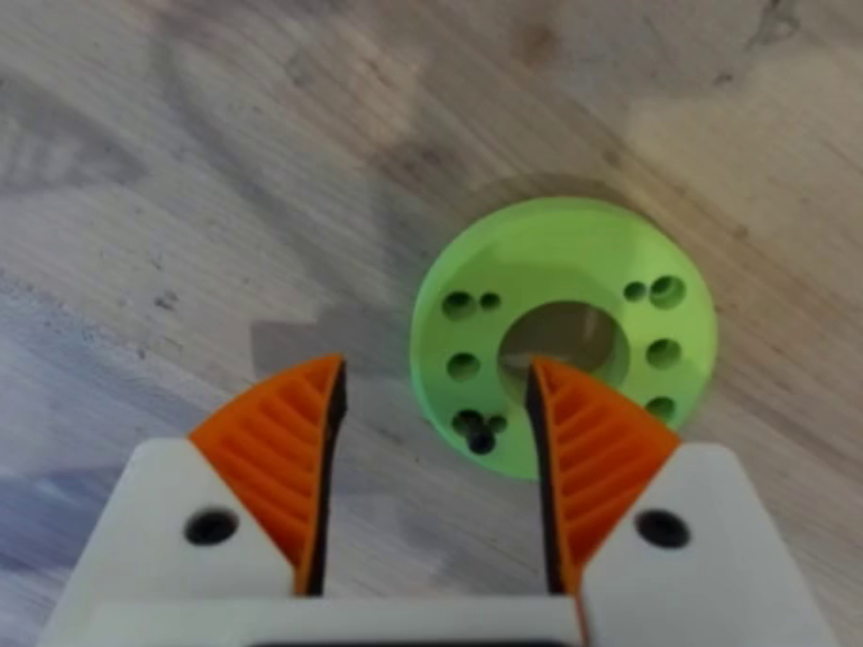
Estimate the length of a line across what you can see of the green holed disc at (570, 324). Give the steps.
Real span ~ 8.6 cm
Endpoints: (411, 381), (702, 278)
Span in pixels = sqrt((702 - 411)**2 + (381 - 278)**2) = 309 px
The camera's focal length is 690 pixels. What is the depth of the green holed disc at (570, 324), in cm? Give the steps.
Depth = focal length * real span / span in pixels = 690 * 8.6 / 309 = 19.2 cm
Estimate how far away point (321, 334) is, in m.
0.221
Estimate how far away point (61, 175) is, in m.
0.203
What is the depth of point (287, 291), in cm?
21.6
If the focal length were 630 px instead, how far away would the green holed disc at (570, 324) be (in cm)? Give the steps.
Depth = focal length * real span / span in pixels = 630 * 8.6 / 309 = 17.5 cm
